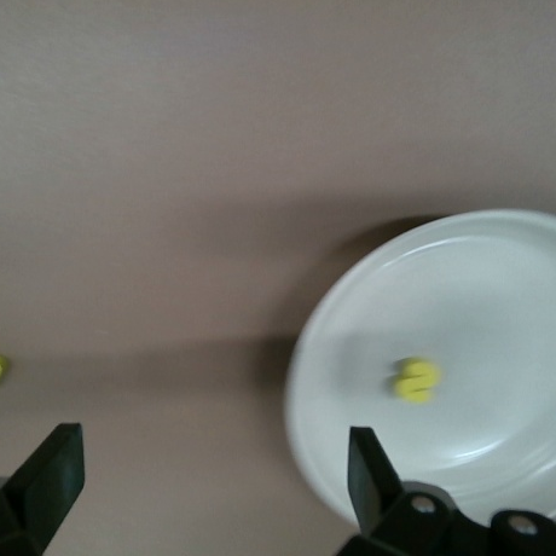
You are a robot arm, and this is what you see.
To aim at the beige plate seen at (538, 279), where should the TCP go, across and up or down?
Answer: I'd say 16.9 cm to the right and 4.2 cm up.
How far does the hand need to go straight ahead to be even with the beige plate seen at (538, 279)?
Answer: 9.5 cm or so.
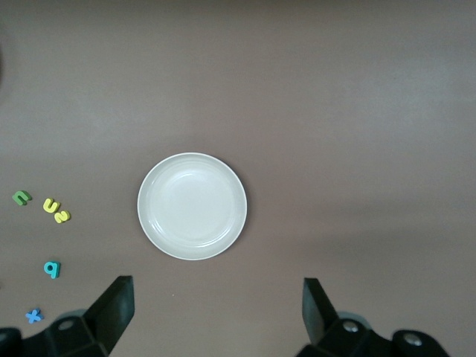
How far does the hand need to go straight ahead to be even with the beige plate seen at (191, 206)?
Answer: 37.7 cm or so.
